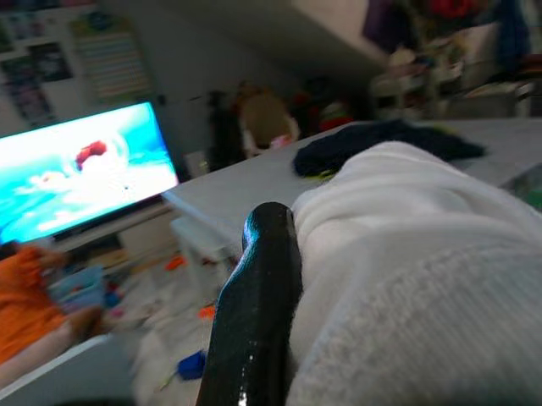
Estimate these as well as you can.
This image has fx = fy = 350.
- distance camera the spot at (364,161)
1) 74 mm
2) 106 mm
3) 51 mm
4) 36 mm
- 2)
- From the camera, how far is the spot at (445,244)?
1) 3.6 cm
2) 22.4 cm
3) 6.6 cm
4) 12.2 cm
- 3)
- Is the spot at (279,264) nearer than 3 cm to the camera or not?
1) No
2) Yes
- 1)
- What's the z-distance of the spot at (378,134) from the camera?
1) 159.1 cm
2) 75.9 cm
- 2)
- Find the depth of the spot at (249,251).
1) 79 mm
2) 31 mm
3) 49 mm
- 1)
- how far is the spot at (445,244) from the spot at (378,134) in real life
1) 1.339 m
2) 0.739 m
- 2)
